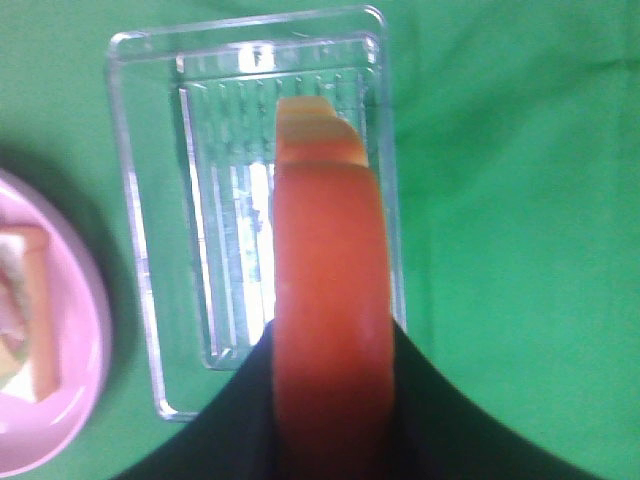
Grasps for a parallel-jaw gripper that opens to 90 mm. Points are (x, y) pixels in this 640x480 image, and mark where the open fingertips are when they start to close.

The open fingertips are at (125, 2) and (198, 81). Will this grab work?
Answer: Yes

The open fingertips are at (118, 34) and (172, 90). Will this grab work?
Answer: Yes

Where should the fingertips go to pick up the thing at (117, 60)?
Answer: [[147, 24], [169, 84]]

